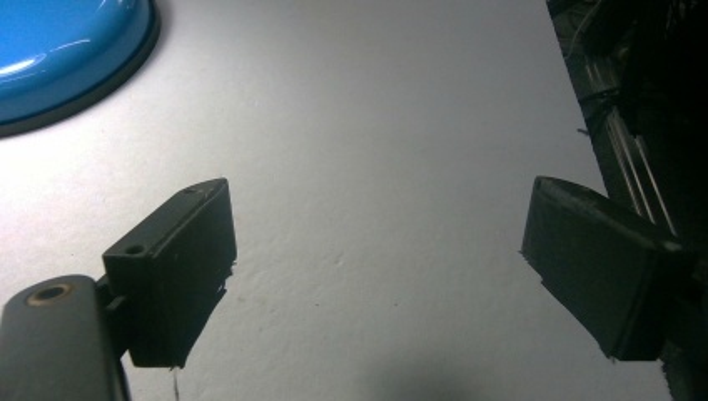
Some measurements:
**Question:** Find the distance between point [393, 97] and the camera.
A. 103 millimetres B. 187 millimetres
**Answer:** B.

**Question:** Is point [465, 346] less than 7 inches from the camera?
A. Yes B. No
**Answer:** A.

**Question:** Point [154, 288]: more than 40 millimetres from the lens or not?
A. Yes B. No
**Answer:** A.

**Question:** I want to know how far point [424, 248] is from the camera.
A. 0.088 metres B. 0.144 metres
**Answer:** B.

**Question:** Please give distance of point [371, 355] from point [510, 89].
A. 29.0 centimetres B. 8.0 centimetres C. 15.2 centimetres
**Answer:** C.

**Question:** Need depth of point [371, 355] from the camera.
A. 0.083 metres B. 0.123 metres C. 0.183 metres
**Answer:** B.

